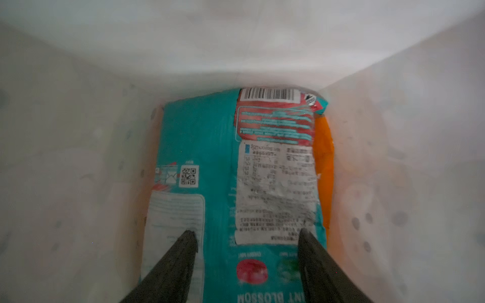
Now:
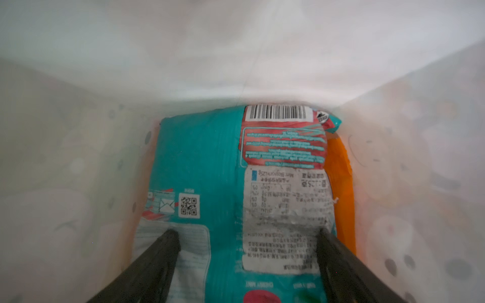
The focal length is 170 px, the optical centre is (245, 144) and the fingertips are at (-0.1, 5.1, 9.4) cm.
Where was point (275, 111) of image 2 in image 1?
[267, 92]
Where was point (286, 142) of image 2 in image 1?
[275, 120]
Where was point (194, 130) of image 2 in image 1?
[195, 110]
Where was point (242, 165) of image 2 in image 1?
[237, 139]
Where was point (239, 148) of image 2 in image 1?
[234, 124]
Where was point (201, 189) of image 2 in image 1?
[200, 160]
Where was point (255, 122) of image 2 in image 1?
[248, 102]
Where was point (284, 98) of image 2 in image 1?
[275, 81]
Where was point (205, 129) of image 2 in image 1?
[205, 108]
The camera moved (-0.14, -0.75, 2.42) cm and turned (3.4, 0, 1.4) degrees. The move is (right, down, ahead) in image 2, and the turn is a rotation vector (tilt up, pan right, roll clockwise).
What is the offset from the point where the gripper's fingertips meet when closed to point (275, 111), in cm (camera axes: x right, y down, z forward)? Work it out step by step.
In image 1: (267, 92)
Lens distortion: small
Corrected for the turn = (267, 92) rotated by (-3.4, 0, -1.4) degrees = (266, 102)
Shift in x = 266 - 275 = -9 px, too small to triangulate
Estimated depth ≈ 9.8 cm
Right of the camera = (x - centre x) * depth / focal length = (275 - 245) * 9.8 / 170 = 1.7 cm
Down from the camera = (y - centre y) * depth / focal length = (111 - 144) * 9.8 / 170 = -1.9 cm
Offset = (right, down, depth) - fingertips = (1.7, -1.9, 9.8) - (-0.1, 5.1, 9.4) = (1.8, -7.0, 0.4) cm
Would closing now pinch that exact spot? no
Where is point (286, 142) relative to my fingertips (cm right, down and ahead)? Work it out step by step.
In image 1: (275, 120)
Lens distortion: small, but non-square pixels can throw off triangulation
Estimated depth ≈ 9.1 cm
Right of the camera = (x - centre x) * depth / focal length = (286 - 245) * 9.1 / 170 = 2.2 cm
Down from the camera = (y - centre y) * depth / focal length = (142 - 144) * 9.1 / 170 = -0.1 cm
Offset = (right, down, depth) - fingertips = (2.2, -0.1, 9.1) - (-0.1, 5.1, 9.4) = (2.3, -5.2, -0.3) cm
Would closing now pinch that exact spot? no
